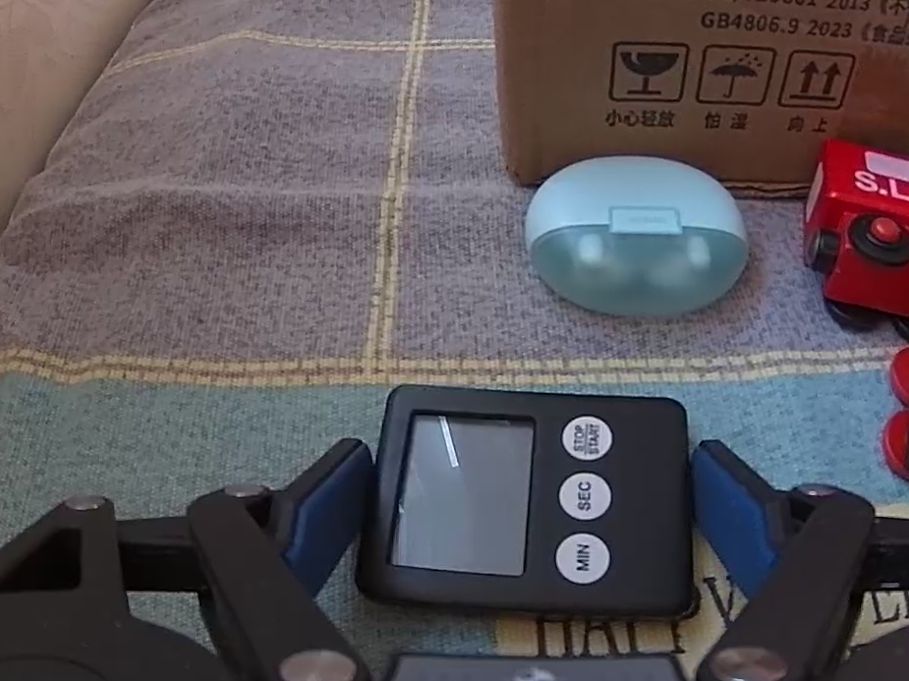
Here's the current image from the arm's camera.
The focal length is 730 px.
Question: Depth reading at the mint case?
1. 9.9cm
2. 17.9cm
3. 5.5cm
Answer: 2.

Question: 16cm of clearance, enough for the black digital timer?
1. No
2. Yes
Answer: 2.

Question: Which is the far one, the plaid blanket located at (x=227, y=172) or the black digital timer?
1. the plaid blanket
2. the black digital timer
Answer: 1.

